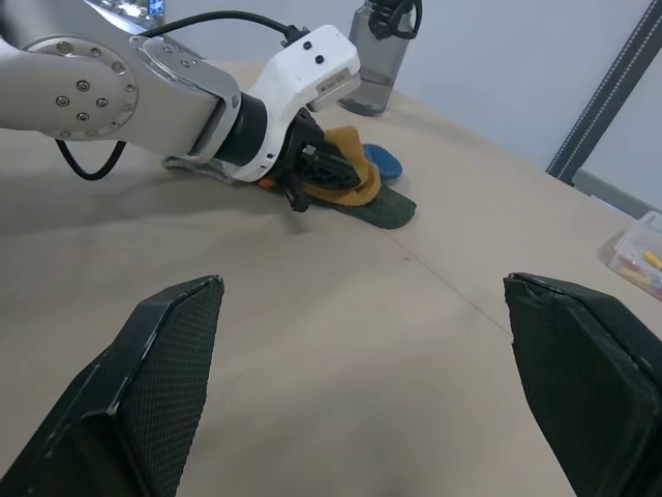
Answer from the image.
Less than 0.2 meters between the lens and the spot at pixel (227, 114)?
Nope

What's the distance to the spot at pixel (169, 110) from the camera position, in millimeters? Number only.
237

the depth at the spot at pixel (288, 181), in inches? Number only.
12.7

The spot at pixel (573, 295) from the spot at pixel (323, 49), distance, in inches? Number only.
9.8

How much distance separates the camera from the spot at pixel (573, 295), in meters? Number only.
0.075

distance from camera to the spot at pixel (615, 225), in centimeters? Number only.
50.6

